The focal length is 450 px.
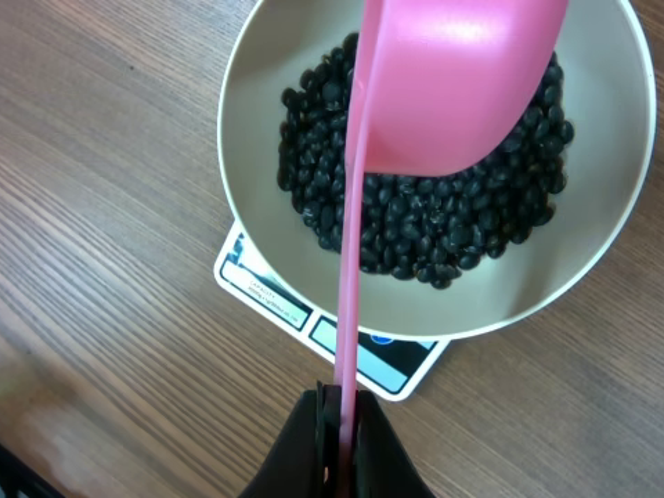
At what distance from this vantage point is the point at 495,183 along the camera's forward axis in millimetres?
212

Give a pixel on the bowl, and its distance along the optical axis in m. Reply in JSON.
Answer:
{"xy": [255, 125], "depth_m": 0.211}

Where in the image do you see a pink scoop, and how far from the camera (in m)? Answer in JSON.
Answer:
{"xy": [455, 69], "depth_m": 0.096}

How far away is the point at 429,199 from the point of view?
0.22m

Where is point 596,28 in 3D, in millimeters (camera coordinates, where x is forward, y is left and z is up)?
(165, -100, 83)

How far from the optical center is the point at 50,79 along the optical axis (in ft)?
1.09

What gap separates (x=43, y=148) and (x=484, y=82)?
0.35 meters

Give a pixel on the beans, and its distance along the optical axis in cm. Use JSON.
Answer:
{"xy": [455, 228], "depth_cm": 21.7}

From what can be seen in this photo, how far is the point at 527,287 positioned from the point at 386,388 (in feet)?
0.42

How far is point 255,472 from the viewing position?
13.26 inches

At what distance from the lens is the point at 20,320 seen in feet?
1.23

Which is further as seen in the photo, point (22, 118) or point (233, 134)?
point (22, 118)

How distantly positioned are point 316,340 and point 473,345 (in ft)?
0.33

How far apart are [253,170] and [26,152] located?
0.24 meters

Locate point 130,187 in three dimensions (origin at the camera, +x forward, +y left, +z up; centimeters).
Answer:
(32.8, 14.6, 4.5)

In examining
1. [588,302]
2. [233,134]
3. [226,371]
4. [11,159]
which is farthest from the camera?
[11,159]

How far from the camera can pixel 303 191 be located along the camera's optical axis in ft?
0.76

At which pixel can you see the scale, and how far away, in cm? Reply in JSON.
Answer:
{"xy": [379, 363], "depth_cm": 27.9}

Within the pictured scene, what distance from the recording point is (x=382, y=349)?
0.908 ft

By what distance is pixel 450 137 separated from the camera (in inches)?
4.23

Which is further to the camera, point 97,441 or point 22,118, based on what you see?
point 97,441
